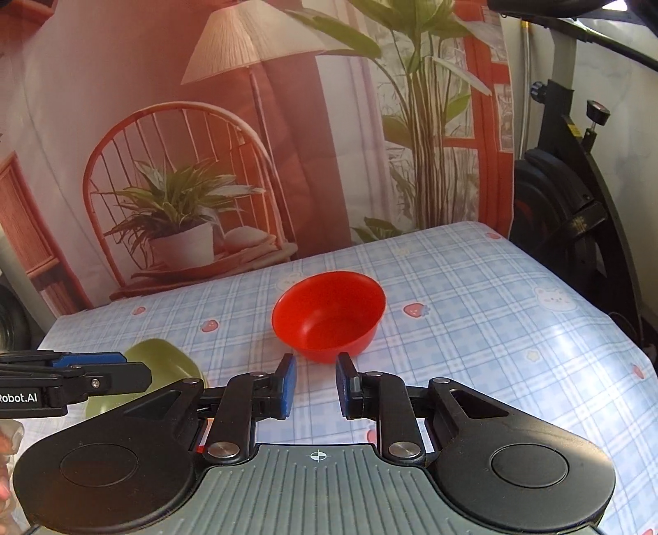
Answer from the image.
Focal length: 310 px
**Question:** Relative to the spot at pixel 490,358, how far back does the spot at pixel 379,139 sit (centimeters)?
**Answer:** 23.4

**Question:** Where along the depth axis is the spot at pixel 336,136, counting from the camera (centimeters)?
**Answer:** 49.6

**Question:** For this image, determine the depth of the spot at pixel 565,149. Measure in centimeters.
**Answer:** 45.3

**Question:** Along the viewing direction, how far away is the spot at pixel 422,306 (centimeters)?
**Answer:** 35.1

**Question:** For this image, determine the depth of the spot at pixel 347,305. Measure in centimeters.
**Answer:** 35.6

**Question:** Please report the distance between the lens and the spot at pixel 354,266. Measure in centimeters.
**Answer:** 45.1

